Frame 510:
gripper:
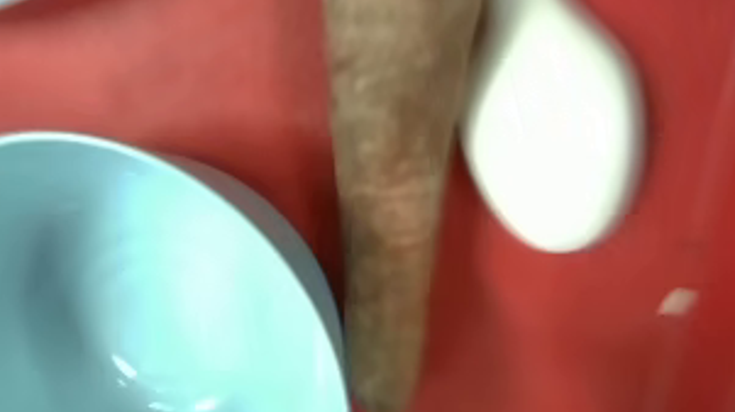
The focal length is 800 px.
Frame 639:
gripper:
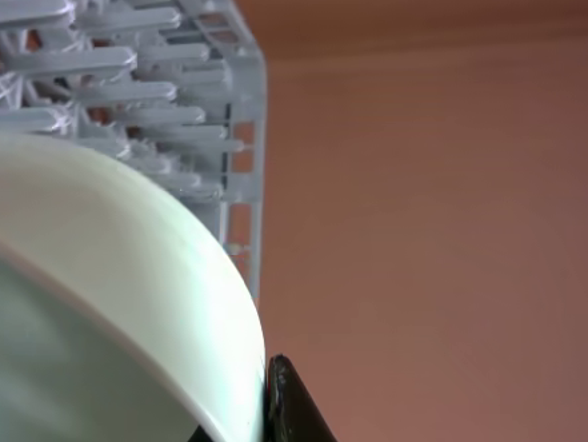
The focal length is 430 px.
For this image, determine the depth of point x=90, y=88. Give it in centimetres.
29.8cm
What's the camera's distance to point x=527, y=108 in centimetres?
58.3cm
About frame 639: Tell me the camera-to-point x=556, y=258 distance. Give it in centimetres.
55.3cm
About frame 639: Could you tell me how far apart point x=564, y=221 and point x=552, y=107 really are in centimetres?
14.7cm
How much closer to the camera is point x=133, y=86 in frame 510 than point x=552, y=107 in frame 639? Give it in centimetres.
38.5cm
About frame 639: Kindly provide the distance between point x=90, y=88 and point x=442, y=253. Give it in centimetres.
45.5cm
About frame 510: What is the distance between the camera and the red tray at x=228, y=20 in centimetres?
18.4cm
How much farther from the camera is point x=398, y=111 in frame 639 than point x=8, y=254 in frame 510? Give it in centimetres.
42.3cm
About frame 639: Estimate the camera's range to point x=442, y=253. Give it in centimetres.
57.3cm
